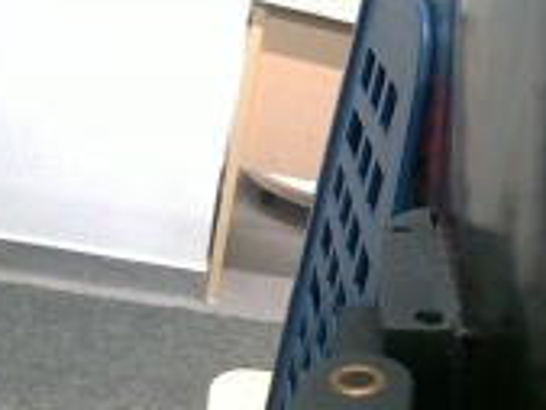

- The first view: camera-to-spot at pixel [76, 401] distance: 127 cm
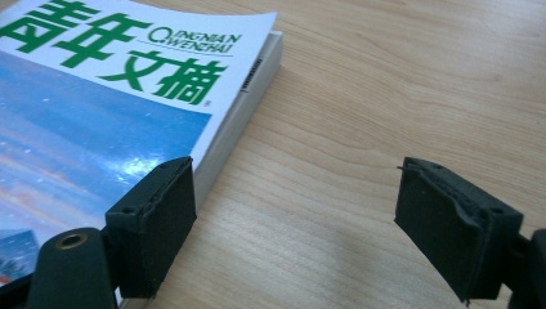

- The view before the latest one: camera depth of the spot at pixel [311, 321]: 22 cm
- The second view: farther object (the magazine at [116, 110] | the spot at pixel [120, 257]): the magazine at [116, 110]
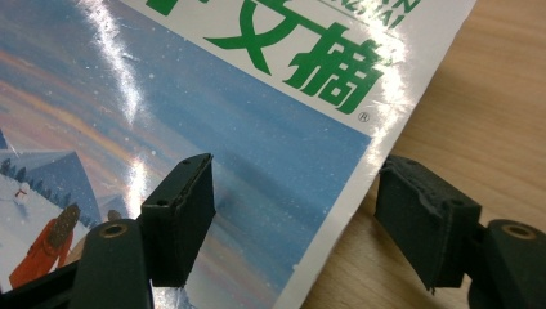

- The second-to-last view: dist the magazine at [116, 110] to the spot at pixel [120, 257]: 10 cm
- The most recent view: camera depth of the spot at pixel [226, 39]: 12 cm
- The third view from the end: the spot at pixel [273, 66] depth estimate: 145 cm
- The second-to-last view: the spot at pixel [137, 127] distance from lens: 14 cm
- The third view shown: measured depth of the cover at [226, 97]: 10 cm
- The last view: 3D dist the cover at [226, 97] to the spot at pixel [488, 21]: 15 cm
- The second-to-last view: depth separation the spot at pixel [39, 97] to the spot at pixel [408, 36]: 6 cm
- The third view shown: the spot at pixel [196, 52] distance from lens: 12 cm
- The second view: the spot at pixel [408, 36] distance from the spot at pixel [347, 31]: 5 cm
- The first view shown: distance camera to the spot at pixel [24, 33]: 140 cm
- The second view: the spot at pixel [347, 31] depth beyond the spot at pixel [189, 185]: 12 cm
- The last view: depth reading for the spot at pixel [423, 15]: 9 cm
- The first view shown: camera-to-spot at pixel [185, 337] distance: 149 cm
